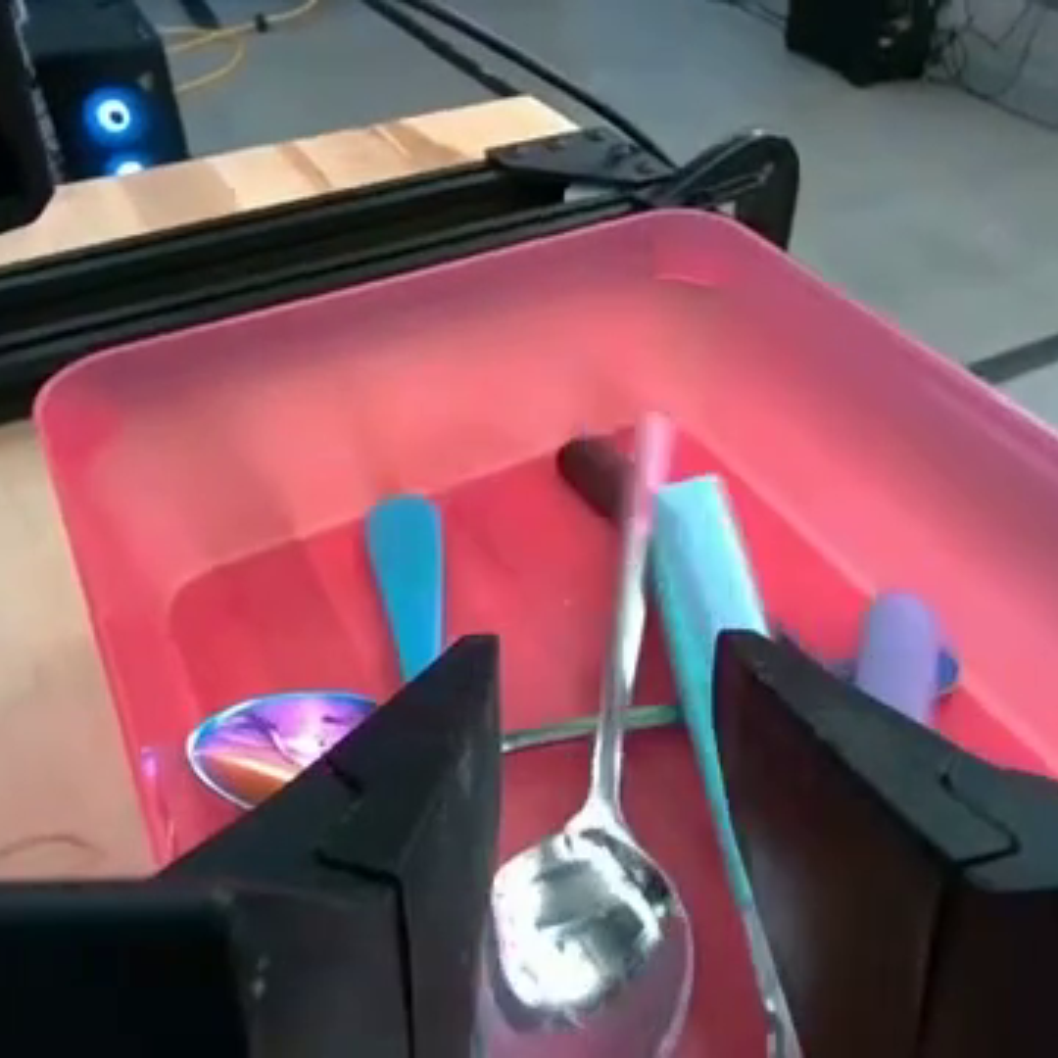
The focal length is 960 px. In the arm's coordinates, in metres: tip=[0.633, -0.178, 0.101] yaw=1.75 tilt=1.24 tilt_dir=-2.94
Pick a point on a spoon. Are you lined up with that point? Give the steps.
Spoon: at (589, 927)
Spot straight below the gripper: (637, 1032)
Gap right in the image ≈ -0.008 m
Gap up in the image ≈ 0.017 m
Image right, in the arm's axes = (cos(yaw), sin(yaw)) = (cos(1.75), sin(1.75)) = (-0.178, 0.984)
Image up, in the arm's axes = (-sin(yaw), cos(yaw)) = (-0.984, -0.178)
Move = gap right × image right + gap up × image up = -0.008 × (-0.178, 0.984) + 0.017 × (-0.984, -0.178) = (-0.015, -0.011) m
New position = tip + move = (0.633, -0.178) + (-0.015, -0.011) = (0.618, -0.189) m
Length of the move = √((-0.015)² + (-0.011)²) = 0.019 m
Lined up (within 0.02 m)? 0.019 < 0.02, so yes
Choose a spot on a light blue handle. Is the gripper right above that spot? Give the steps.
Light blue handle: at (401, 524)
Spot straight below the gripper: (637, 1032)
Gap right in the image ≈ -0.058 m
Gap up in the image ≈ 0.140 m
Image right, in the arm's axes = (cos(yaw), sin(yaw)) = (cos(1.75), sin(1.75)) = (-0.178, 0.984)
Image up, in the arm's axes = (-sin(yaw), cos(yaw)) = (-0.984, -0.178)
Move = gap right × image right + gap up × image up = -0.058 × (-0.178, 0.984) + 0.140 × (-0.984, -0.178) = (-0.127, -0.082) m
New position = tip + move = (0.633, -0.178) + (-0.127, -0.082) = (0.506, -0.260) m
Length of the move = √((-0.127)² + (-0.082)²) = 0.151 m
Lined up (within 0.02 m)? 0.151 ≥ 0.02, so no
